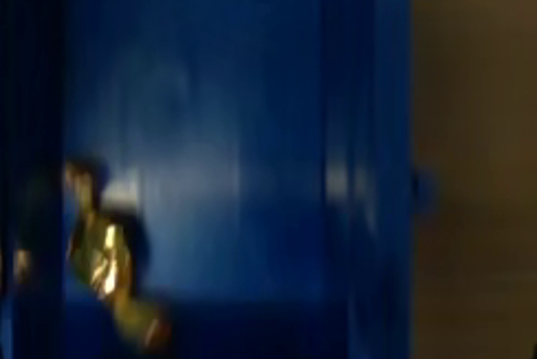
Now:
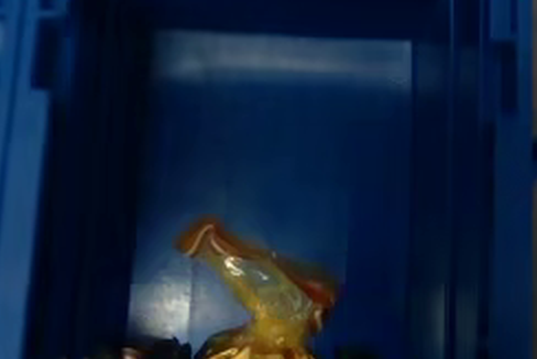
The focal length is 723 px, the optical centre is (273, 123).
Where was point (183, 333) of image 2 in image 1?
[115, 157]
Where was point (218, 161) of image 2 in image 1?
out of view
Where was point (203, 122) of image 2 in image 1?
out of view
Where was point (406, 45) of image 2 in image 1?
out of view
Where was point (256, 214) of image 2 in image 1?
[177, 44]
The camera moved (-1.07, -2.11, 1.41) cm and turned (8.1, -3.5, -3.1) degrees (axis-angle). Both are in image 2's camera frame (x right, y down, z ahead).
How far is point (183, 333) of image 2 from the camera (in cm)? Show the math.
Same point in image 1: (115, 157)
Lens distortion: small
Corrected for the turn = (115, 157) rotated by (-8.1, 3.5, 3.1) degrees = (154, 252)
Parallax in y = 252 − 333 = -81 px
Pixels from centre = 252 − 123 = 129 px
Depth = (focal length × move down − pixels from centre × move ahead) / parallax = (723 × (-2.11) − 129 × 1.41) / (-81) = (-1525.53 − 181.89) / (-81) = -1707.42 / (-81) = 21.1 cm
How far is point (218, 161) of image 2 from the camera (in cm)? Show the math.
Same point in image 1: out of view, so can't triangulate
Depth by eye ≈ 21.8 cm
